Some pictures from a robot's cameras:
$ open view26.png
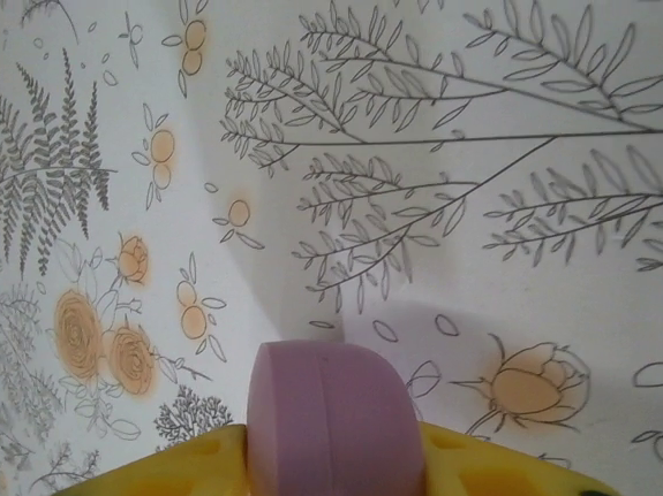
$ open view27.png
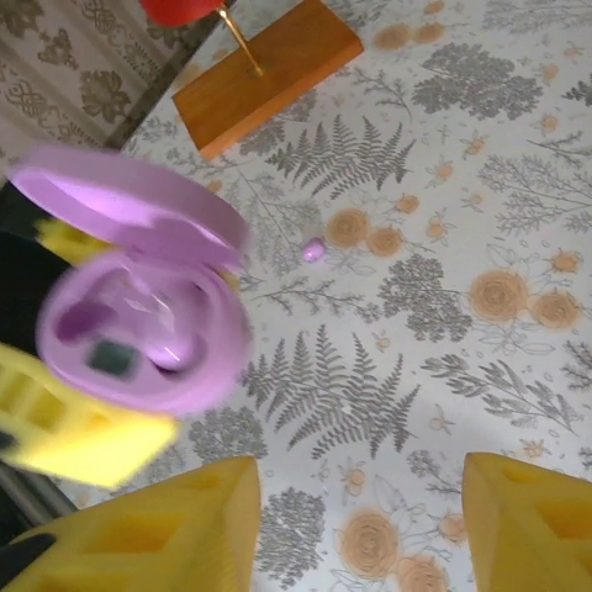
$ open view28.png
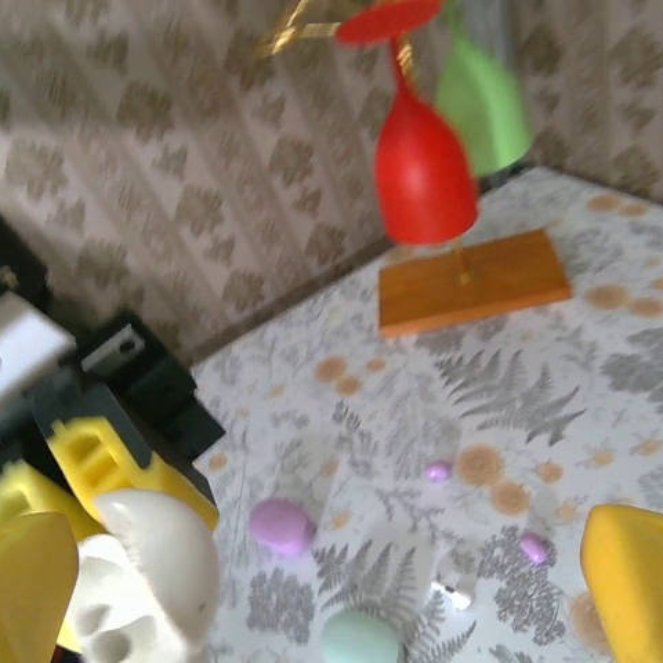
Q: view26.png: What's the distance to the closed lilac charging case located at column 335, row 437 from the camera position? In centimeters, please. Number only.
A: 7.4
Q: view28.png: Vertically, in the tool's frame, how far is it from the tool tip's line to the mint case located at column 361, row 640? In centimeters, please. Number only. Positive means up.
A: -28.0
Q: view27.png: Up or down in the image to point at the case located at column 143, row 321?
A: up
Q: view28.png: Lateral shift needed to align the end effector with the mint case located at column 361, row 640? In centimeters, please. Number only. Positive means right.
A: +2.7
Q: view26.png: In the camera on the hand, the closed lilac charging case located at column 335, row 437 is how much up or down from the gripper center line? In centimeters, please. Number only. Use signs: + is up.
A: +1.6
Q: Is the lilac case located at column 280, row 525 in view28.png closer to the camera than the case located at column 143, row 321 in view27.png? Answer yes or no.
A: No.
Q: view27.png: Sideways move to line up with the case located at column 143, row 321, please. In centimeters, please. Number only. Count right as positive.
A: -5.6
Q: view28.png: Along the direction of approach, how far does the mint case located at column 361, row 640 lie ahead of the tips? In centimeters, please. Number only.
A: 17.6
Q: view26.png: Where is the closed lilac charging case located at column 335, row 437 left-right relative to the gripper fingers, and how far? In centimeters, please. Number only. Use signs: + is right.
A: +0.1
